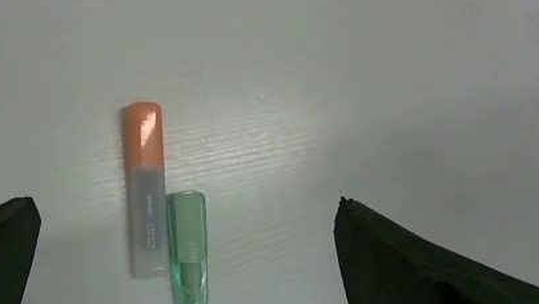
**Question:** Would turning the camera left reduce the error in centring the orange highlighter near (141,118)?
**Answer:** yes

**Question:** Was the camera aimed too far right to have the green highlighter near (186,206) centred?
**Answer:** yes

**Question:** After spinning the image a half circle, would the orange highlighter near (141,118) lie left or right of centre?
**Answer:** right

